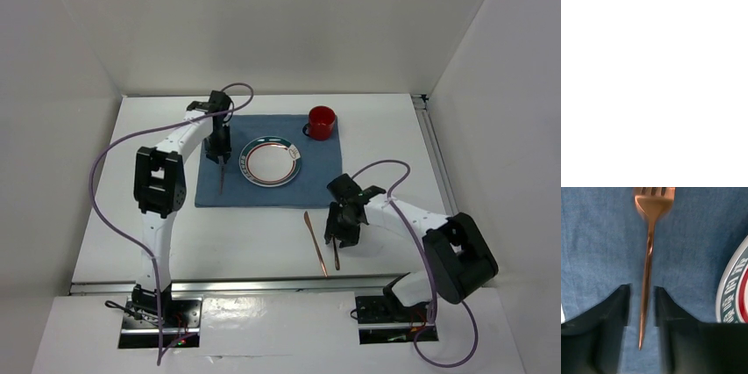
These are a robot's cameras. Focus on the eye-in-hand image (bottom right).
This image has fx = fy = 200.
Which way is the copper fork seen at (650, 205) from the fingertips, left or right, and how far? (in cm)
Right: 0.7cm
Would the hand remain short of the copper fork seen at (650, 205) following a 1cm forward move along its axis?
Yes
